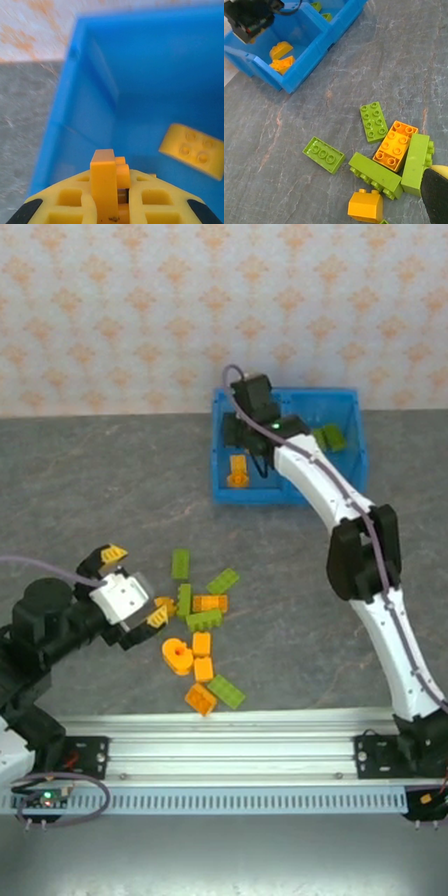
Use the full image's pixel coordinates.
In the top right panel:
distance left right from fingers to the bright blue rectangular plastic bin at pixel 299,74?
From here, 1.5 inches to the left.
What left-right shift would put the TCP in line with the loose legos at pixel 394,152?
3.8 inches to the right, approximately.
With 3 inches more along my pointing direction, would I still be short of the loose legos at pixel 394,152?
Yep
